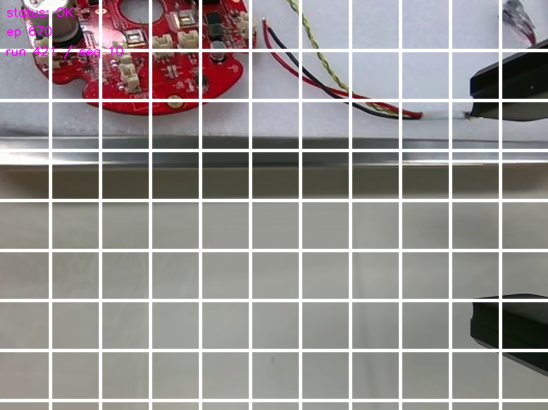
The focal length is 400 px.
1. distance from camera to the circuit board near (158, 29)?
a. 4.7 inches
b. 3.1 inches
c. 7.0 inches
c.
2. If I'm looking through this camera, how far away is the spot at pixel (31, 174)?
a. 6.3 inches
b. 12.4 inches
a.
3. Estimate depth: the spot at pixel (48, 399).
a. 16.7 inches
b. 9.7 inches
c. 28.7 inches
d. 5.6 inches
d.
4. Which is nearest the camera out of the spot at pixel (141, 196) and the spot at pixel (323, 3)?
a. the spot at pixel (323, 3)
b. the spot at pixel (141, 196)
b.
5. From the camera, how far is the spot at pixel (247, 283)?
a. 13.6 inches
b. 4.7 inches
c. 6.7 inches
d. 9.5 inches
c.
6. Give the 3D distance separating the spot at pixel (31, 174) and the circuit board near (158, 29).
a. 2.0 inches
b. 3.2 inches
b.
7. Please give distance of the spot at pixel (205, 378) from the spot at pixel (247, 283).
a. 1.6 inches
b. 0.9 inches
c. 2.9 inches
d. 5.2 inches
a.
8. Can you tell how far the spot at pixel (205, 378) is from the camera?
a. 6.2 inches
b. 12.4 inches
a.
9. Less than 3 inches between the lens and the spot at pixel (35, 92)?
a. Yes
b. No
b.
